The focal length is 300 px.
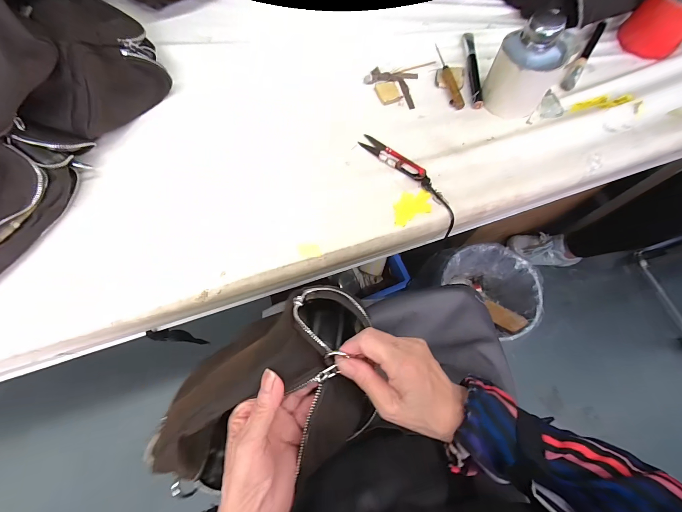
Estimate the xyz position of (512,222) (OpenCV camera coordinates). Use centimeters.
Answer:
(49.7, -9.7, 87.5)

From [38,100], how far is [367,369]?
18.23 inches

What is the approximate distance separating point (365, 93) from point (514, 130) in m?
0.209

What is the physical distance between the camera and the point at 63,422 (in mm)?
1077

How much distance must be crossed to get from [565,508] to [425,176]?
1.096 ft

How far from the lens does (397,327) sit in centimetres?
49.3

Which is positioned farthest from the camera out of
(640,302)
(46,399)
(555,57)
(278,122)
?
(46,399)

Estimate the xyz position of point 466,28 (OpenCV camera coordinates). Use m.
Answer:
(0.195, -0.354, 0.469)

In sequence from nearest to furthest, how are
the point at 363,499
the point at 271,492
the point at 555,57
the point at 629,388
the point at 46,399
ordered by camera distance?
the point at 271,492 < the point at 363,499 < the point at 555,57 < the point at 629,388 < the point at 46,399

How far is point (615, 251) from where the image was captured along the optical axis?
0.783 m

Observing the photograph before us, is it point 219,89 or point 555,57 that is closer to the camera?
point 555,57

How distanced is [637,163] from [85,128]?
691 millimetres

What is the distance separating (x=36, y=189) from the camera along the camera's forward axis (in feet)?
1.115

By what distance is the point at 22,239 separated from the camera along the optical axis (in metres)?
0.347

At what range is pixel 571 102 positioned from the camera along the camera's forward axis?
411mm

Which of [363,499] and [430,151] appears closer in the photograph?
[363,499]

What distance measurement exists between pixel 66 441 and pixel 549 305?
172.0 centimetres

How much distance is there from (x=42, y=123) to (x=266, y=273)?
31.5 centimetres

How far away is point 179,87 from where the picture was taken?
1.461ft

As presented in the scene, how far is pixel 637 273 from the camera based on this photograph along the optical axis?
2.517ft

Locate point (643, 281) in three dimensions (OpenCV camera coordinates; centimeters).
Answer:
(76.3, 6.5, 76.2)

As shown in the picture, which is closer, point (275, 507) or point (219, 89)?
point (275, 507)

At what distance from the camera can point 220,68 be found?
18.46 inches
